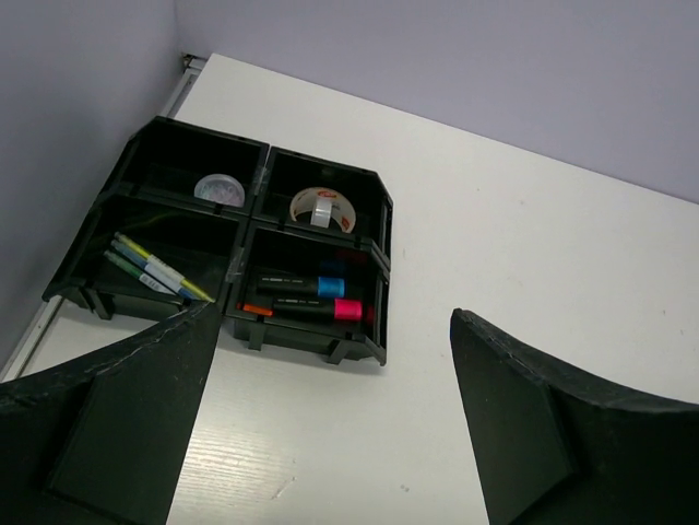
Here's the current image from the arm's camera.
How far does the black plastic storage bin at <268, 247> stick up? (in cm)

7.9 centimetres.

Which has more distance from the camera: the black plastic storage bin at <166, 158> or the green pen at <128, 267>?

The black plastic storage bin.

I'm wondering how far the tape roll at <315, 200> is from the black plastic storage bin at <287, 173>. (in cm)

5.0 centimetres.

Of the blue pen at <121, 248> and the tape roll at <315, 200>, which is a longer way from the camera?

The tape roll.

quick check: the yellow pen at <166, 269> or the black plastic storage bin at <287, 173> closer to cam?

The yellow pen.

